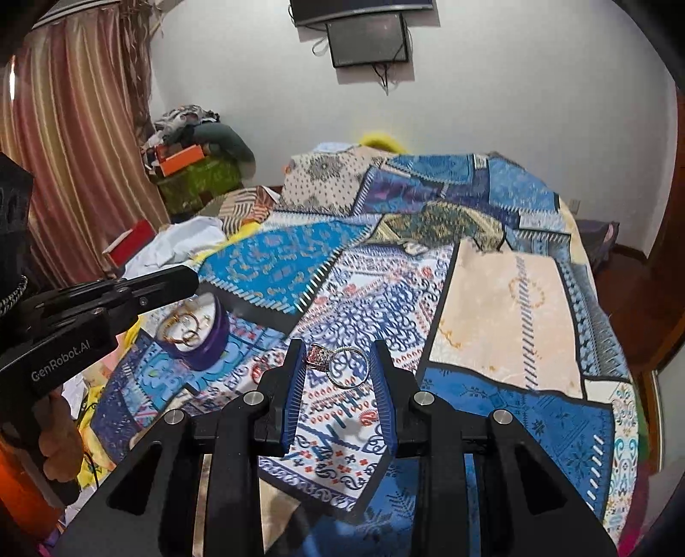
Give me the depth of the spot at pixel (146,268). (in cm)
72.4 cm, roughly.

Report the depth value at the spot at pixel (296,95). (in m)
Maybe 1.256 m.

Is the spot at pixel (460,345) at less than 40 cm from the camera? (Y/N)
Y

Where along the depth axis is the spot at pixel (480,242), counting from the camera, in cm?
I'd estimate 35.1 cm.

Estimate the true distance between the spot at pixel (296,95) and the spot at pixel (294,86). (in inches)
2.5 in

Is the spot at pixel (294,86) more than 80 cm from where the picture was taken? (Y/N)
Y

